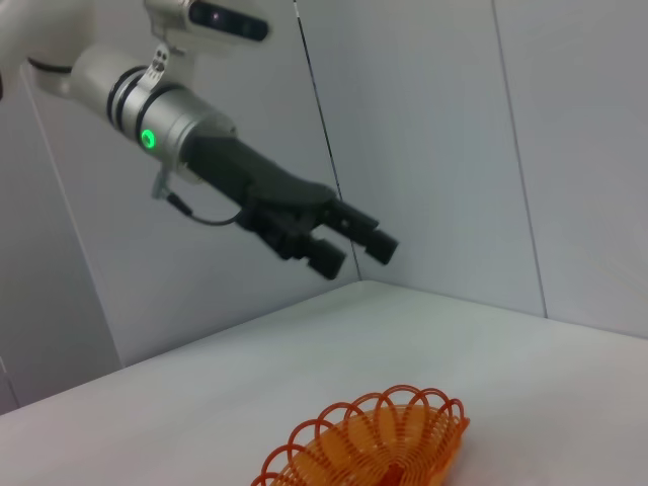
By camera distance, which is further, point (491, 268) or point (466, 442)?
point (491, 268)

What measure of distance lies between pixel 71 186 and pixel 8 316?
297 mm

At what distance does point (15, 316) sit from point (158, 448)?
51.4 cm

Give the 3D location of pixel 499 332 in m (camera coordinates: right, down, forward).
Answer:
(0.181, 0.095, 0.659)

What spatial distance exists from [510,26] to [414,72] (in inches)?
6.55

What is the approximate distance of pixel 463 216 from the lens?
2.418 feet

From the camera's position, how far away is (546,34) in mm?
554

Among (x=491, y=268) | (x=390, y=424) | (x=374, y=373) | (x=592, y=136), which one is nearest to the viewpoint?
(x=390, y=424)

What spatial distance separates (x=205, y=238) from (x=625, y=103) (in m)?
0.590

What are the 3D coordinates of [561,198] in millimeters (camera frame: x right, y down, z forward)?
(223, -44, 596)

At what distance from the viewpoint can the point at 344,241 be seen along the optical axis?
100.8 cm

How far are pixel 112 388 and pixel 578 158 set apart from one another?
602mm

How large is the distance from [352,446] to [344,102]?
575 mm

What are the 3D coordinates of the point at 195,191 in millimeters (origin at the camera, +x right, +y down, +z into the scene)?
(-195, -76, 890)

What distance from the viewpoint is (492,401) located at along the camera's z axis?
51.8 cm

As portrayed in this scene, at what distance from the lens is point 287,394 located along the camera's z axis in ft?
2.068

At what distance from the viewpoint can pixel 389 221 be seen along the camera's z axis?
0.892 meters

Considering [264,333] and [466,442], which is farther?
[264,333]

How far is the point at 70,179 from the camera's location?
2.670ft

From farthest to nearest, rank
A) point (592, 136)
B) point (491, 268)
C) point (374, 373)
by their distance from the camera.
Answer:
point (491, 268)
point (374, 373)
point (592, 136)

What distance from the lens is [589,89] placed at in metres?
0.532

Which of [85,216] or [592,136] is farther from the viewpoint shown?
[85,216]

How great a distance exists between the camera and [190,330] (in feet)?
2.949
